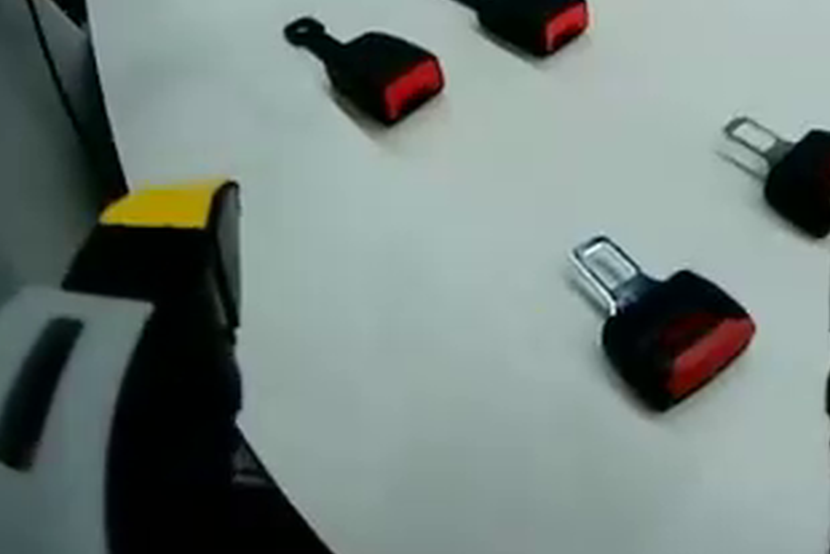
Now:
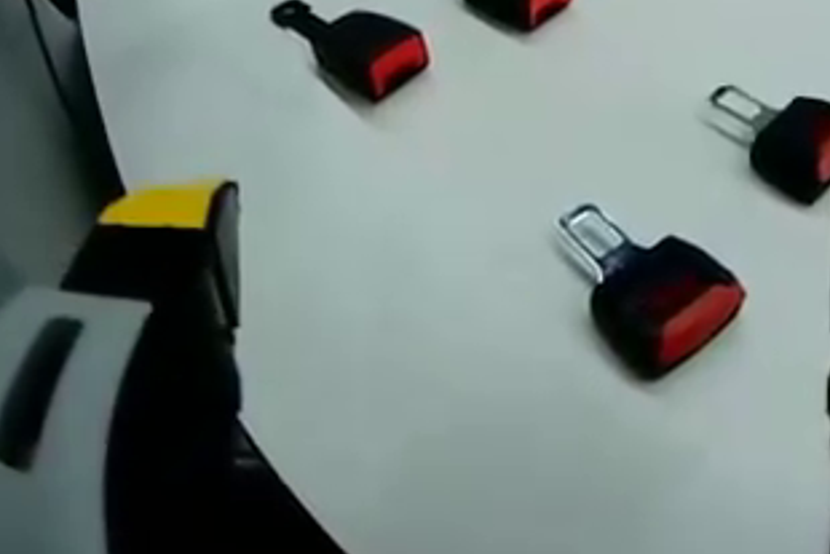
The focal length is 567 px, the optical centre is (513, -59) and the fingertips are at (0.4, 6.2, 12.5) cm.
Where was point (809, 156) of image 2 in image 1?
[823, 190]
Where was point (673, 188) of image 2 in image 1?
[684, 218]
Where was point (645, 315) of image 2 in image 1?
[658, 350]
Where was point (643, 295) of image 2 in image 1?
[657, 330]
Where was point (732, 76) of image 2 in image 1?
[747, 107]
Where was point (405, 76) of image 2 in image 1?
[420, 100]
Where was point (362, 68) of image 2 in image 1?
[377, 91]
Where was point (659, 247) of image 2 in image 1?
[673, 280]
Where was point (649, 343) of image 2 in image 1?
[660, 376]
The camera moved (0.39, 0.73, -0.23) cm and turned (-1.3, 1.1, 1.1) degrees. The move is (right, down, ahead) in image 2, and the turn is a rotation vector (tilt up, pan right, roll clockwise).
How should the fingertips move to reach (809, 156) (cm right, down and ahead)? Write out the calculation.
Match in image 1: (823, 190)
Lens distortion: too large to triangulate
Estimated depth ≈ 22.8 cm
Right of the camera ≈ 14.1 cm
Down from the camera ≈ 10.2 cm
Offset = (right, down, depth) − fingertips = (14.1, 10.2, 22.8) − (0.4, 6.2, 12.5) = (13.7, 4.0, 10.3) cm
Between the fingers? no
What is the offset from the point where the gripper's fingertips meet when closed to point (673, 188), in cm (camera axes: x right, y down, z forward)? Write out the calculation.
Match in image 1: (684, 218)
Lens distortion: too large to triangulate
Estimated depth ≈ 25.3 cm
Right of the camera ≈ 7.9 cm
Down from the camera ≈ 12.2 cm
Offset = (right, down, depth) − fingertips = (7.9, 12.2, 25.3) − (0.4, 6.2, 12.5) = (7.5, 6.0, 12.8) cm
Between the fingers? no
